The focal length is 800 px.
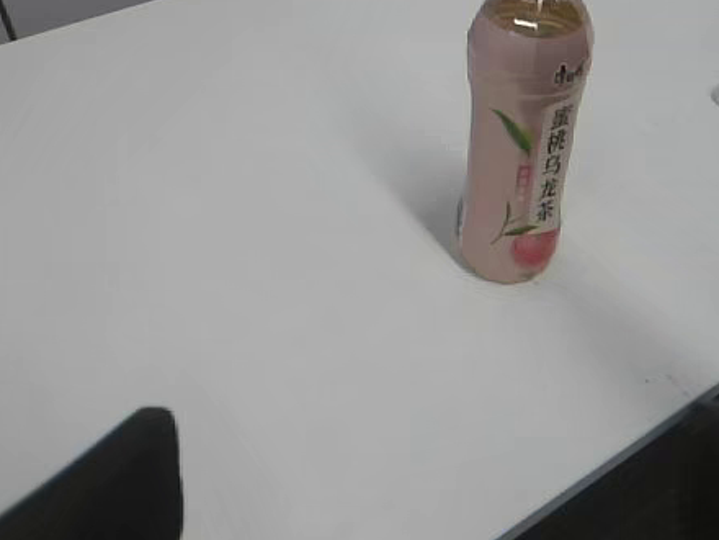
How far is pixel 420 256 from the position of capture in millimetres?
483

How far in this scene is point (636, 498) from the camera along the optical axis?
45.09 inches

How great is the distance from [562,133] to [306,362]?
180mm

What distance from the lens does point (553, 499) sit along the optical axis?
1.239 feet

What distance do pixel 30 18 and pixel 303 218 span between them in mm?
346

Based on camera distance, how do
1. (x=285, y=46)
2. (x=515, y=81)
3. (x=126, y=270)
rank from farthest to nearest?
1. (x=285, y=46)
2. (x=126, y=270)
3. (x=515, y=81)

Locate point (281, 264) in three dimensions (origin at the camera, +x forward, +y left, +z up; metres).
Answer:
(0.484, 0.046, 0.004)

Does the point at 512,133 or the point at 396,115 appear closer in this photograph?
the point at 512,133

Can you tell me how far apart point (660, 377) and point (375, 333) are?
0.508 feet

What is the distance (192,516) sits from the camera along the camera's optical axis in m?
0.382

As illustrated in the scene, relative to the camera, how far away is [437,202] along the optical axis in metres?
0.513

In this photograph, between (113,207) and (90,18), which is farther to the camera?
(90,18)

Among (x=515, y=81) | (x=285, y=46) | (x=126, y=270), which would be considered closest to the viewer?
(x=515, y=81)

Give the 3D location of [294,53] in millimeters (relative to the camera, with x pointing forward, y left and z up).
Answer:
(635, 51, 172)

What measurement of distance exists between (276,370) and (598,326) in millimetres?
180

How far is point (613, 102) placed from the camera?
59.7cm

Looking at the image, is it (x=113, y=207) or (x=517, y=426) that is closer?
(x=517, y=426)

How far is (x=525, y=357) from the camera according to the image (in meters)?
0.435

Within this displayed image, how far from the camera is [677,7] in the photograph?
682 mm

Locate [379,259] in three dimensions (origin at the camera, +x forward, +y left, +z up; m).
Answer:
(0.483, -0.012, 0.006)

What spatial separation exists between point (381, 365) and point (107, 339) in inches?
5.93

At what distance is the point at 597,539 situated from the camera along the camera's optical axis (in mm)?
1118

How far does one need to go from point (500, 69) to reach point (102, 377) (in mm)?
257
